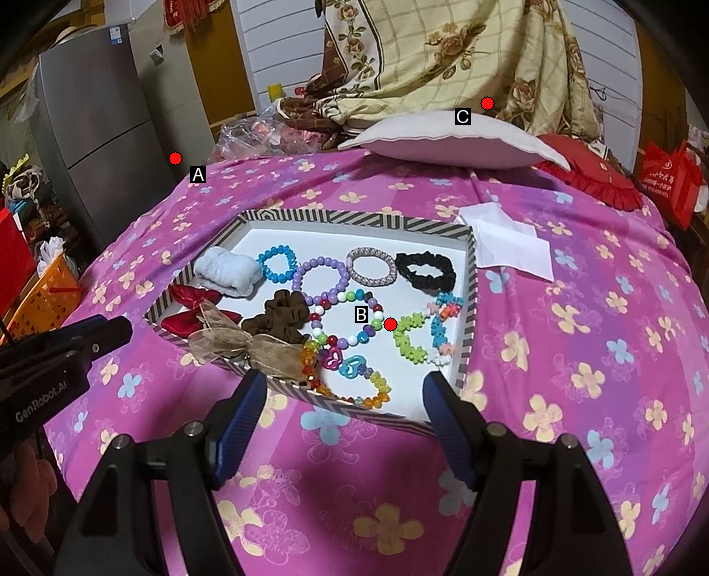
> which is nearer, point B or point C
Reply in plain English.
Between point B and point C, the one that comes first in depth is point B.
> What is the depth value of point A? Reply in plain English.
The camera is separated from point A by 1369 mm.
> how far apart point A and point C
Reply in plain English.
Straight-line distance, point A to point C: 1781 mm.
